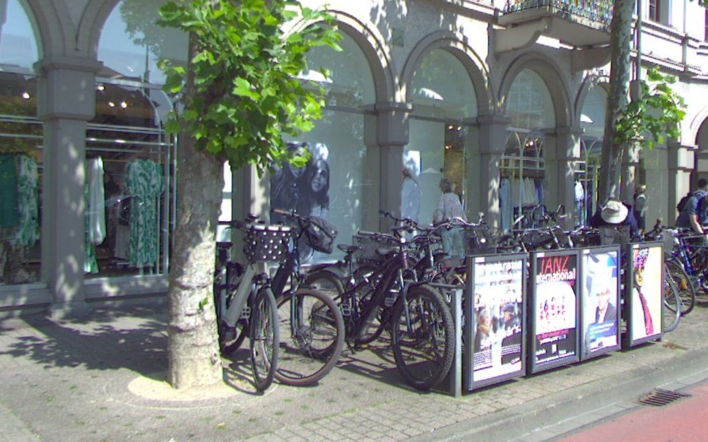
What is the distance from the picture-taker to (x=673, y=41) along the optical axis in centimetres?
1684

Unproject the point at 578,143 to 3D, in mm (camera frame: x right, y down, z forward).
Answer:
(5421, -1812, 16913)

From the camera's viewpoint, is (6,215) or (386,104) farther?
(386,104)

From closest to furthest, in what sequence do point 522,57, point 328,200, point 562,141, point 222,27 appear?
1. point 222,27
2. point 328,200
3. point 522,57
4. point 562,141

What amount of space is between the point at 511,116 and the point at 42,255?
10.3 metres

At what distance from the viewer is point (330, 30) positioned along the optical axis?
4.82m

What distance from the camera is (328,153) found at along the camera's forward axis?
11.4 meters

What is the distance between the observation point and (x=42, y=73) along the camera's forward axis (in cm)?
757

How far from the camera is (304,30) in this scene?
506 centimetres

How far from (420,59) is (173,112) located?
6.97 m

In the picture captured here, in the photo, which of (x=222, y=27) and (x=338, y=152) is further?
(x=338, y=152)

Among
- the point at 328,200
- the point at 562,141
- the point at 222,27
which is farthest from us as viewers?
the point at 562,141

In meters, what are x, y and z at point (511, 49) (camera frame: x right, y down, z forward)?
(2.81, -2.95, 12.43)

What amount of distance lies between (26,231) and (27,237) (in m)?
0.06

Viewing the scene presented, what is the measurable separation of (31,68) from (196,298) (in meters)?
3.93

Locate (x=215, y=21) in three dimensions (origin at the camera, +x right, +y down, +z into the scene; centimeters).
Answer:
(-95, -132, 476)

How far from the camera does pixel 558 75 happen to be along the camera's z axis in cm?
1373

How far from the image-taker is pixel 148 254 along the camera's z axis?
11.7m

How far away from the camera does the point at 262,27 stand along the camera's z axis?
4.77 metres

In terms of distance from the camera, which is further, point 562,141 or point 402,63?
point 562,141

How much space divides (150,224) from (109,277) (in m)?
3.43

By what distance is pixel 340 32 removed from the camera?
4.77m

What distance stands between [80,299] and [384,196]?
16.0 ft
